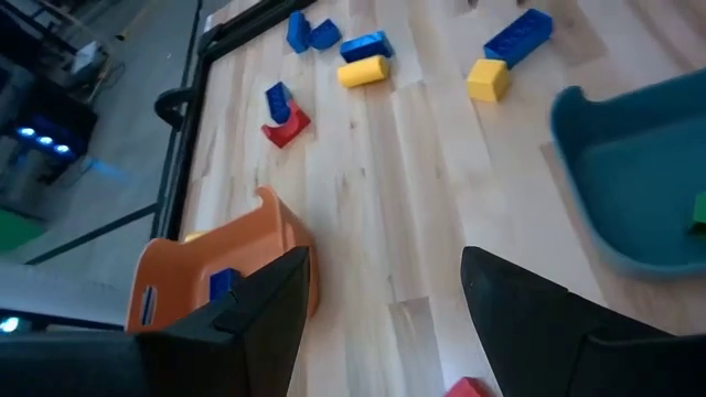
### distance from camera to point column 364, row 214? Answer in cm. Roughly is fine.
Approx. 40 centimeters

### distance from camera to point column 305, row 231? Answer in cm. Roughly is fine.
Approx. 40 centimeters

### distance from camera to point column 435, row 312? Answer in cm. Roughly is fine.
Approx. 32 centimeters

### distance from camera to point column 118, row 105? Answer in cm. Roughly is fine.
Approx. 318 centimeters

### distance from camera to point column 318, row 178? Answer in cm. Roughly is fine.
Approx. 45 centimeters

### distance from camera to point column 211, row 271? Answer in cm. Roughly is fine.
Approx. 46 centimeters

